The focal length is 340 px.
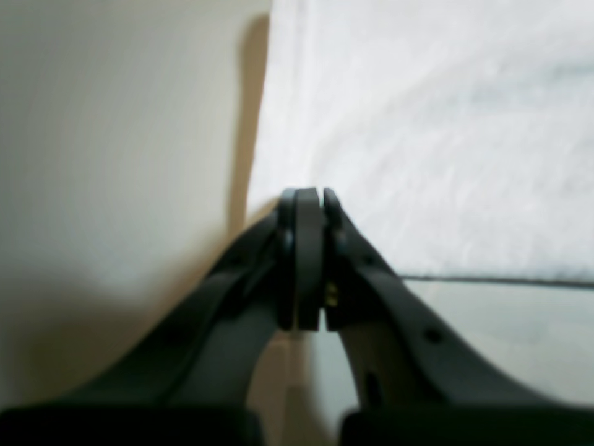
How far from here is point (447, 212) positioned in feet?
0.423

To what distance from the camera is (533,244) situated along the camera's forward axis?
119 millimetres

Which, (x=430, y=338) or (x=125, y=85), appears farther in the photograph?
(x=125, y=85)

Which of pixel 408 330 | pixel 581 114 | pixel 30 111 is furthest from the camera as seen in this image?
pixel 30 111

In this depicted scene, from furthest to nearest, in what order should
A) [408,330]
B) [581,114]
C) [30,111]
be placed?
1. [30,111]
2. [581,114]
3. [408,330]

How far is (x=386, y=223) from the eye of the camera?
0.132m

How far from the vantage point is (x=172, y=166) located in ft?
0.497

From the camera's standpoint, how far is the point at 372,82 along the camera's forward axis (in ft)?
0.458

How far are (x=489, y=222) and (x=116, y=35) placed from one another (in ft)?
0.610

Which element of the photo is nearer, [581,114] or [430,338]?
[430,338]

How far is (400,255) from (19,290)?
184 millimetres

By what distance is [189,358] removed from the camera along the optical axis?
58mm

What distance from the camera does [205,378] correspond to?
6.3 centimetres

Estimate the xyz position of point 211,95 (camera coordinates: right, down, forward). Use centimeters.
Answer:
(-3.7, -5.6, 14.9)

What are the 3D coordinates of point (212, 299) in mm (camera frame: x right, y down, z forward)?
(-18, 16, 72)

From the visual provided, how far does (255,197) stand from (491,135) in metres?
0.098

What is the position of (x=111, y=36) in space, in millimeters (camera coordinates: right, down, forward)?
(-89, -89, 163)

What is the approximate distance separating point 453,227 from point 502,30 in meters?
0.079

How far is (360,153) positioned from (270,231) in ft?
0.197

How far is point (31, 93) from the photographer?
0.556 feet

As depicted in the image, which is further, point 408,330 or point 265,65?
point 265,65

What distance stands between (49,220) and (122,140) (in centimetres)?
5.4

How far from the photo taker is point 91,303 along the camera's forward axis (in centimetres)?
16.1
